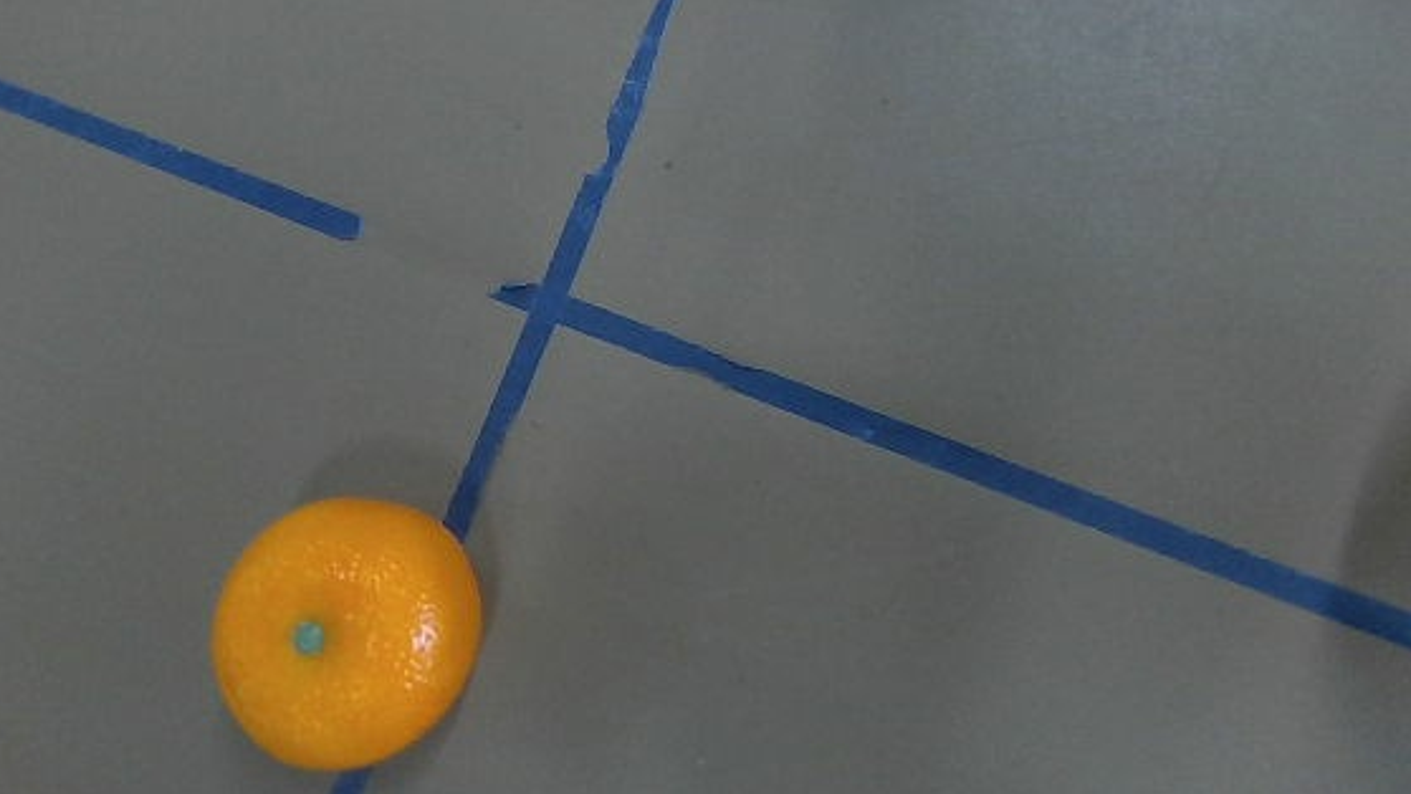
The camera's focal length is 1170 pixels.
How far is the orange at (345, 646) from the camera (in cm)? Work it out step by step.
Physical size: about 7.4 cm
Edges: (345, 499), (345, 769)
Size in pixels = 769 - 499 = 270 px
Distance = focal length * physical size / size in pixels = 1170 * 7.4 / 270 = 32.1 cm
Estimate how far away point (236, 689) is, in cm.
32.3
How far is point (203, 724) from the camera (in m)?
0.376
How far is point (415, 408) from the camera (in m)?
0.387
